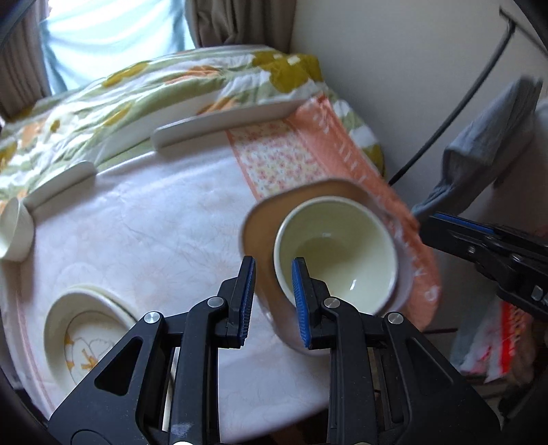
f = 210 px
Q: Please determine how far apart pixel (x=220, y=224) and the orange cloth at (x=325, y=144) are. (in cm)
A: 19.6 centimetres
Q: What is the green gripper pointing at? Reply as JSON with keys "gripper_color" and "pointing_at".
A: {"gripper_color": "black, not green", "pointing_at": "a pale bowl"}
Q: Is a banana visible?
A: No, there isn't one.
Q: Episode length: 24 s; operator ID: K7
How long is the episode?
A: 24 s
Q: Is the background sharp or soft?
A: Slightly soft.
